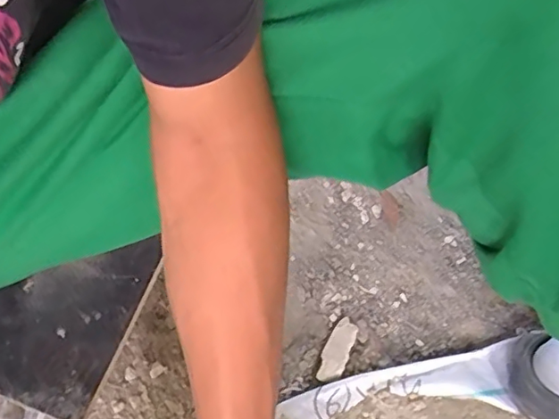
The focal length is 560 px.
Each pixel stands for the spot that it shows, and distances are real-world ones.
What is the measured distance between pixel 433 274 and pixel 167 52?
1.634 ft

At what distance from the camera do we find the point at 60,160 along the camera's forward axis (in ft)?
1.150

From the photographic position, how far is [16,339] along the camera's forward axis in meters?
0.483

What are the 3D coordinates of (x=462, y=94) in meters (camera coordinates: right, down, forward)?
(0.097, -0.062, 0.300)

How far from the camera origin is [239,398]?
0.317m

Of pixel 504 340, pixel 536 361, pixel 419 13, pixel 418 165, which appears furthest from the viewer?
pixel 504 340

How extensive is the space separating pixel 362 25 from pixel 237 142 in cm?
8.8

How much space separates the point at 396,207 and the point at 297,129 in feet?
1.303

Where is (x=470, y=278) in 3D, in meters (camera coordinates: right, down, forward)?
(0.221, 0.080, 0.654)

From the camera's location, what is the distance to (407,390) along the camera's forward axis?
58.3cm

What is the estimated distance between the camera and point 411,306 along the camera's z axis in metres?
0.646

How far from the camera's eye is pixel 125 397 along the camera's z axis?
0.585m

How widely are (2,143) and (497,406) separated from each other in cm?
51.8

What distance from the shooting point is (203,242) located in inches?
11.95

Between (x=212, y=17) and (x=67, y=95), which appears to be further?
(x=67, y=95)

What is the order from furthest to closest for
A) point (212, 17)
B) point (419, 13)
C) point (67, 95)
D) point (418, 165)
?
1. point (418, 165)
2. point (67, 95)
3. point (419, 13)
4. point (212, 17)

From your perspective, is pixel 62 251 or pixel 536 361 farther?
pixel 536 361

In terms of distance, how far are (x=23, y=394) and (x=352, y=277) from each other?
362mm

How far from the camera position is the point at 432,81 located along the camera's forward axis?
0.987 ft

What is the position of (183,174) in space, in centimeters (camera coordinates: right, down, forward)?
(-5.1, -1.9, 30.0)

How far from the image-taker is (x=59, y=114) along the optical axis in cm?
33.6

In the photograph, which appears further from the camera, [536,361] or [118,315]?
[536,361]

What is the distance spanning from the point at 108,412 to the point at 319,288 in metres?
0.261
